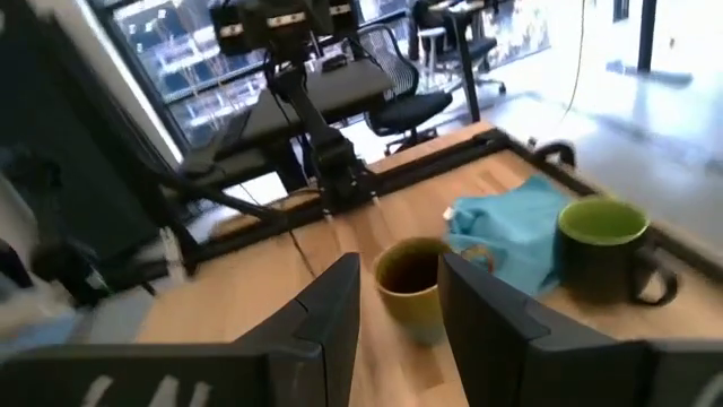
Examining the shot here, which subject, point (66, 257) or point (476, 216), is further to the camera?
point (66, 257)

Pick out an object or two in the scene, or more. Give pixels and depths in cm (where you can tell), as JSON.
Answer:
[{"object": "brown mug", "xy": [412, 284]}, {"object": "green mug", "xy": [604, 254], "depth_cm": 37.9}]

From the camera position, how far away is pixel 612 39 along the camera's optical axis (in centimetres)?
369.6

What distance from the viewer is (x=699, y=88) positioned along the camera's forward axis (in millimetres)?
2486

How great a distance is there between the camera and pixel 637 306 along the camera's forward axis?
0.420 meters

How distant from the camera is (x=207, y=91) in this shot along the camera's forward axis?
3.465 meters

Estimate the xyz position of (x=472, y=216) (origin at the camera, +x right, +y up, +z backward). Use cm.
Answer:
(16.5, -2.0, -58.5)

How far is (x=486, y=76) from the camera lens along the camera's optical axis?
387.5cm

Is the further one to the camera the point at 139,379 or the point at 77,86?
the point at 77,86

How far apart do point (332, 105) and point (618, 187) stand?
5.564 feet

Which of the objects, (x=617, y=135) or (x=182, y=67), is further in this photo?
(x=182, y=67)

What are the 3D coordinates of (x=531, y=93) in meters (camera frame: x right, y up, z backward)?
(1.463, 0.998, -3.291)

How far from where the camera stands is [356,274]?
0.091m

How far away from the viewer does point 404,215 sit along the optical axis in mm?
720

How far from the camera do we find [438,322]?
421 millimetres

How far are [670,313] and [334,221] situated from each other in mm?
562

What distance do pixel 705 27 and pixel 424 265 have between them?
3645 millimetres

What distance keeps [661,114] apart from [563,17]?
1.879 m
